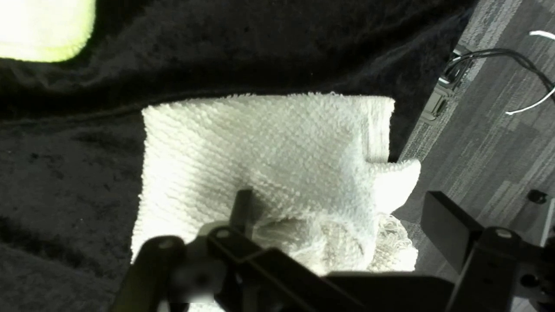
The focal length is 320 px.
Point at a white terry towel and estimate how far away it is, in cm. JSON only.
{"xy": [297, 146], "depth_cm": 16.7}
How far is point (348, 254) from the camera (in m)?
0.174
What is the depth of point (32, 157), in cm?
18.2
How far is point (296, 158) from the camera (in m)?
0.166
